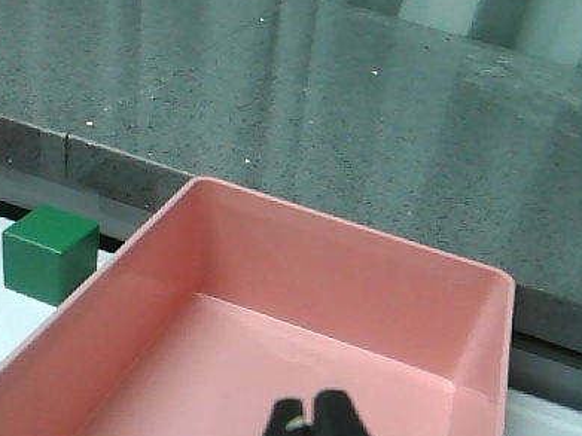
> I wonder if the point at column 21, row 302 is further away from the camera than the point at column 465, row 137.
No.
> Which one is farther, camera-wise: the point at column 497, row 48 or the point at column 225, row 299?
The point at column 497, row 48.
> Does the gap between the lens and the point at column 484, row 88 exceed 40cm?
Yes.
